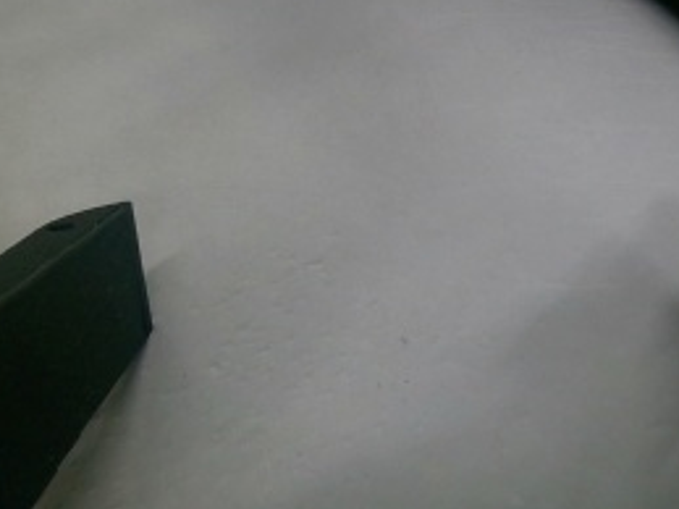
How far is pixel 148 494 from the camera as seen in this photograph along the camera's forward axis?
0.09m

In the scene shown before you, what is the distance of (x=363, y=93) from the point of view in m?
0.12

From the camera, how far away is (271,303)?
0.326 ft

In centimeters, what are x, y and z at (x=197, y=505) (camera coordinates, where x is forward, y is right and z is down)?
(8.8, -2.1, 3.7)

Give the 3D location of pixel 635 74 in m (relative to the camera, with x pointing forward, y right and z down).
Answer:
(0.114, 0.063, -0.038)

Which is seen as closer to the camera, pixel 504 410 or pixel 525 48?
pixel 504 410

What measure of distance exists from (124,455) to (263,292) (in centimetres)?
3.3

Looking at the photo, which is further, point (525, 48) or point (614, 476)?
point (525, 48)

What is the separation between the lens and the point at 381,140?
0.11 meters

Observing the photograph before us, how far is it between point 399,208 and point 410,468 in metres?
0.04

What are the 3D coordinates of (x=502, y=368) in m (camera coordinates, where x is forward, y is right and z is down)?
(0.093, 0.027, 0.019)

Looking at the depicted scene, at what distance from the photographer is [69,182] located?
110mm

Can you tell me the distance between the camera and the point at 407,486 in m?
0.09

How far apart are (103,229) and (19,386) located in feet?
0.07

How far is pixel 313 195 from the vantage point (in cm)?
10.7

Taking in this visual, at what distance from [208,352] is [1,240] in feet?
0.14

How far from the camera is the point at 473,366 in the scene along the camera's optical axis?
0.09m

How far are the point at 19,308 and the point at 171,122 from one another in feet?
0.20

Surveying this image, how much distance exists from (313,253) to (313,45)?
1.86 inches

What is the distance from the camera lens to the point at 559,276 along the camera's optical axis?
9.8 centimetres
